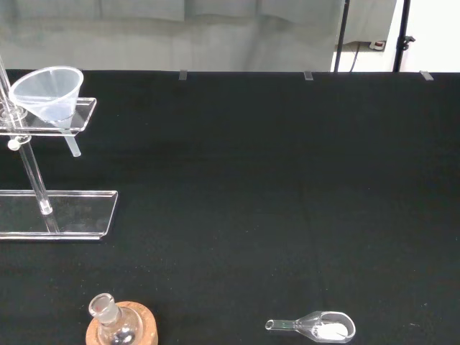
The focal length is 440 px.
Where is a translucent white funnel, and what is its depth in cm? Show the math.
Position in the image: (47, 91)
Edges: (15, 82), (76, 99)
Size in the image = sqrt((76 - 15)^2 + (99 - 82)^2) = 63 px
Physical size: about 7.7 cm
Distance = focal length * physical size / size in the image = 440 * 7.7 / 63 = 53.8 cm
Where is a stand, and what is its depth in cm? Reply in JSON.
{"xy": [39, 213], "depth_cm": 67.8}
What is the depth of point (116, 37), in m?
1.38
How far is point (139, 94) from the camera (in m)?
0.97
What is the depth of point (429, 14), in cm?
152.0
